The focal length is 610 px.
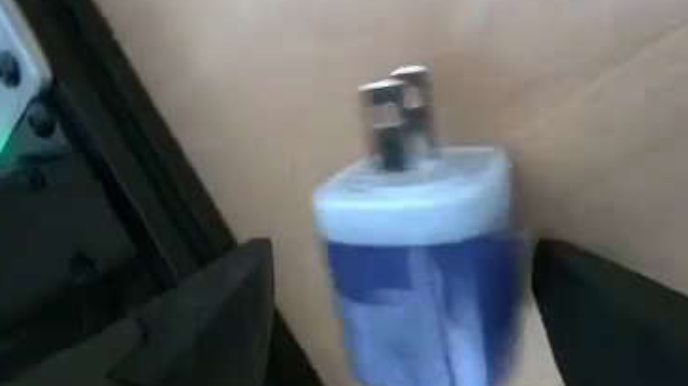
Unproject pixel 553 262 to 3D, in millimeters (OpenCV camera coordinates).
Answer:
(34, 11, 101)

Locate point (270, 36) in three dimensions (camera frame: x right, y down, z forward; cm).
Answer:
(-1.5, -3.2, 12.2)

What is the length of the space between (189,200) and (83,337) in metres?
0.04

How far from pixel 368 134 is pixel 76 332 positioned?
80mm

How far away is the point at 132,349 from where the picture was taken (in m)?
0.07

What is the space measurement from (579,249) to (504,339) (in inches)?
0.81

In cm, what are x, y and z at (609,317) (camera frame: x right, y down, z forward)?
(3.6, 1.7, 8.4)

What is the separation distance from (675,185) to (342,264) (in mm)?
51

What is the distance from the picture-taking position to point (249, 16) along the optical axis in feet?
0.40

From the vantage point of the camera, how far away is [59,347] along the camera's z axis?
0.14 metres

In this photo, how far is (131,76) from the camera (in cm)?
14.6

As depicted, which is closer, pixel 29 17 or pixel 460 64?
pixel 460 64

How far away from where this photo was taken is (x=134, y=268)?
141 millimetres

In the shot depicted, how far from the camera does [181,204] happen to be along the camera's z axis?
0.14 m

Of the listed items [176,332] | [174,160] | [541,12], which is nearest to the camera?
[176,332]

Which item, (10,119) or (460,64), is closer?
(460,64)

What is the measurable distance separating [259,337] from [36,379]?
3.7 centimetres

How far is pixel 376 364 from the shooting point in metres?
0.10

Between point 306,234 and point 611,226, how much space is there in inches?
2.48

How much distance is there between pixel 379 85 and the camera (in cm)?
10.6

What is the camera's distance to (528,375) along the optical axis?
0.12 m

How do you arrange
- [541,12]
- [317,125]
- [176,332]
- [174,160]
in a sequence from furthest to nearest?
[174,160] > [317,125] > [541,12] > [176,332]

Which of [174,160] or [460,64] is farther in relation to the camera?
[174,160]
